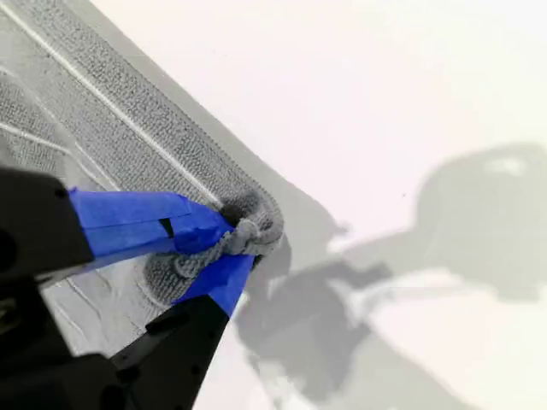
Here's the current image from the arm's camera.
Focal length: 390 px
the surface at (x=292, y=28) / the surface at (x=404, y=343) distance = 0.139 metres
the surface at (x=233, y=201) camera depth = 0.154 metres
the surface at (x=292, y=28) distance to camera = 0.143 metres
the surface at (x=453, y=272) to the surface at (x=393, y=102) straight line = 0.071 metres
